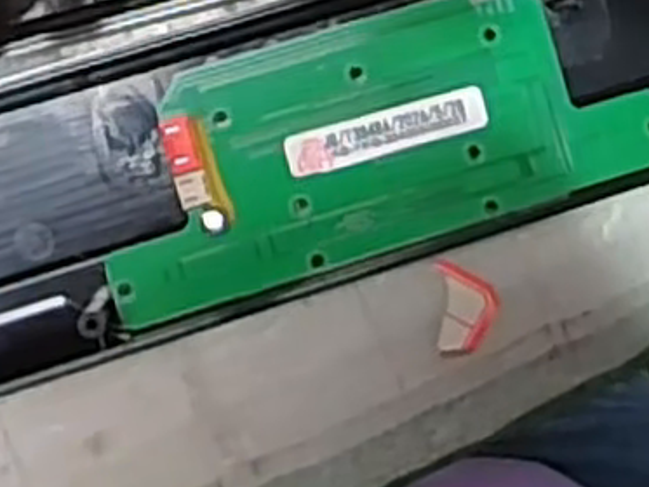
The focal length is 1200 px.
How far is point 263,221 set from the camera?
0.935ft

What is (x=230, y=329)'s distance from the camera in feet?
0.975

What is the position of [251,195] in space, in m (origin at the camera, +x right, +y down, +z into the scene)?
(-0.017, -0.011, 0.285)

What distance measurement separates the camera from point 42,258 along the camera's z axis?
288mm

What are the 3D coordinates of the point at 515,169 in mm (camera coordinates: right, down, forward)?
(46, -18, 289)

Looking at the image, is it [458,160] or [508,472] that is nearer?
[458,160]

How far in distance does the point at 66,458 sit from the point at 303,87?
10.6cm

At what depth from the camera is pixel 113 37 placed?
29.4cm

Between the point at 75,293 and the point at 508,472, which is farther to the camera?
the point at 508,472

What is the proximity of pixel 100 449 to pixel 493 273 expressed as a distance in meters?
0.106

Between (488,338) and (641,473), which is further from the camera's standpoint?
(641,473)

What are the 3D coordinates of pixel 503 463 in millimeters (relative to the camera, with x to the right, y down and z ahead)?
(67, 81, 453)

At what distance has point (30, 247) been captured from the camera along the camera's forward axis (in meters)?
0.287

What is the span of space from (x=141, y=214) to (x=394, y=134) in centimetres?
6.3

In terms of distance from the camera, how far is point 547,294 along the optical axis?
0.309 meters

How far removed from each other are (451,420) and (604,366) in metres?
0.043

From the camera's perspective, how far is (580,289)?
30.9cm

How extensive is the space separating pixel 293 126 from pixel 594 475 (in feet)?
0.832

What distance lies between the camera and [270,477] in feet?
1.005

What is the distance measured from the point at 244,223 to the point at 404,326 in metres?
0.050

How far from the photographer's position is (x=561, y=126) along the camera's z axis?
0.944 feet
